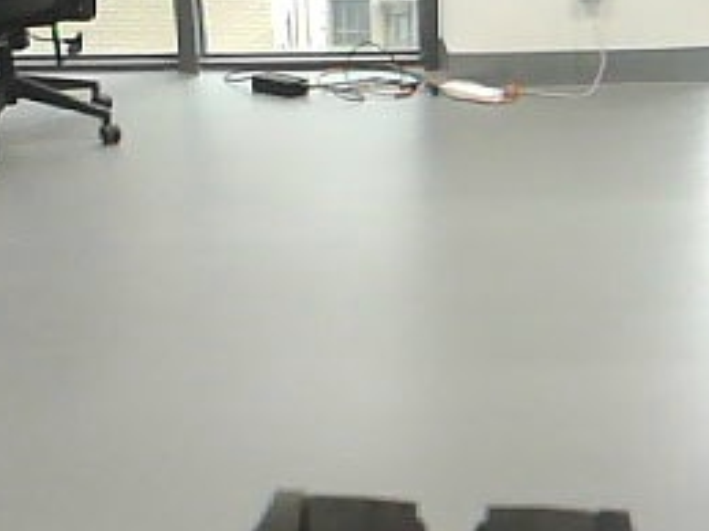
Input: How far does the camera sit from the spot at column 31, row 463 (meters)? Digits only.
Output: 2.111
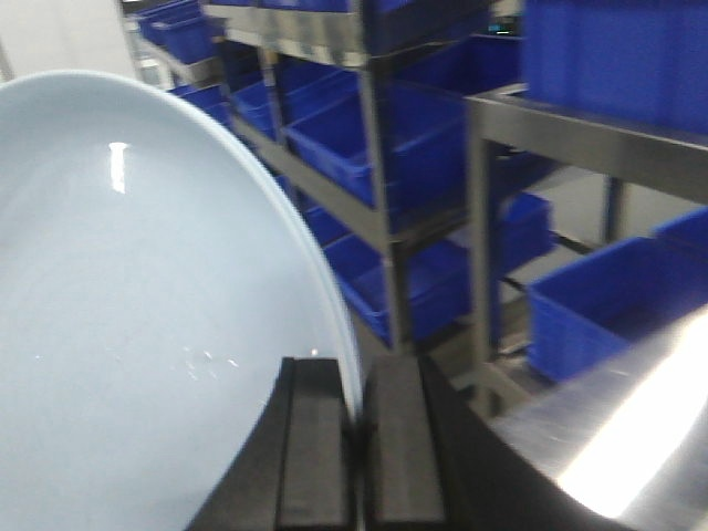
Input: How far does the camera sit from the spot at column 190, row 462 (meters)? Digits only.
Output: 0.168
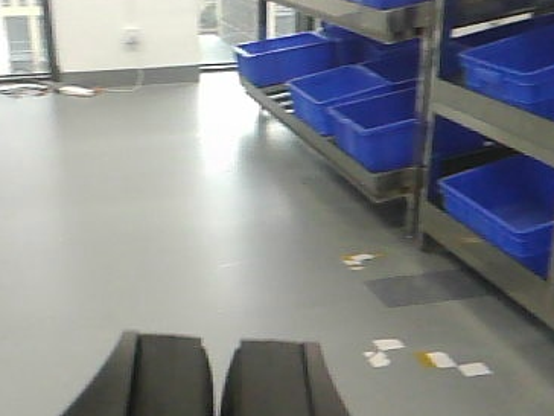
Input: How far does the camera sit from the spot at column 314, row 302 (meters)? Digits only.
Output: 2.143
